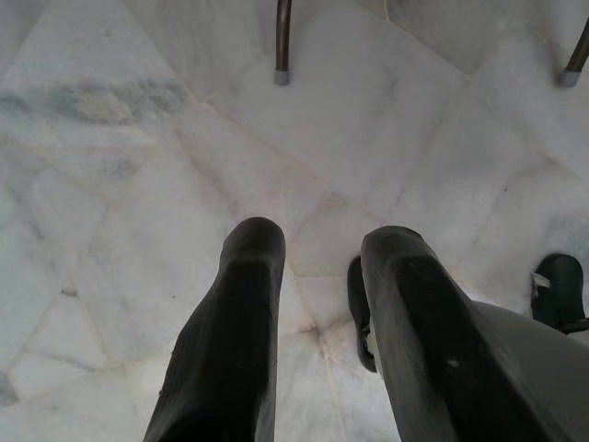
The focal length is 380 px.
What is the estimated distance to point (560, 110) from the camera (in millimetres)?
598

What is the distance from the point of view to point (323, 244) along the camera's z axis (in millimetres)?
628

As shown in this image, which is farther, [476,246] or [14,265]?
[14,265]

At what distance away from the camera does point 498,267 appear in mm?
609

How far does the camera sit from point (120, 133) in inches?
25.90

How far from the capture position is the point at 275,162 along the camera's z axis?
0.631m

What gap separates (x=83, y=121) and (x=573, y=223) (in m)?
0.849

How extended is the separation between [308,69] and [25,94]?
0.514 m

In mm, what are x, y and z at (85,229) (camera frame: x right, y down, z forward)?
(-381, 20, 669)

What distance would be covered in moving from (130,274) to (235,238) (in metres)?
0.636

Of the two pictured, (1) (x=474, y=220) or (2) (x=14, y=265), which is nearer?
(1) (x=474, y=220)

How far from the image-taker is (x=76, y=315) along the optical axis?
0.675 metres

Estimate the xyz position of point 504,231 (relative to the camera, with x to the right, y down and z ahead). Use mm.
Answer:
(338, 21, 608)

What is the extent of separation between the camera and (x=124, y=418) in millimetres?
670

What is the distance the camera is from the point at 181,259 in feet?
2.138

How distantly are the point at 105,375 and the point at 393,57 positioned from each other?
29.40 inches

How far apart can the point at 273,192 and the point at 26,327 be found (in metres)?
0.523

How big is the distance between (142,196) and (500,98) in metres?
0.623

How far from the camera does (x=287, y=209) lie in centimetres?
63.2

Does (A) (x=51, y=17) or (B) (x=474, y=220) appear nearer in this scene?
(B) (x=474, y=220)

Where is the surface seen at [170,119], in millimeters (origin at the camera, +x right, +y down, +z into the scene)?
(-219, -172, 648)
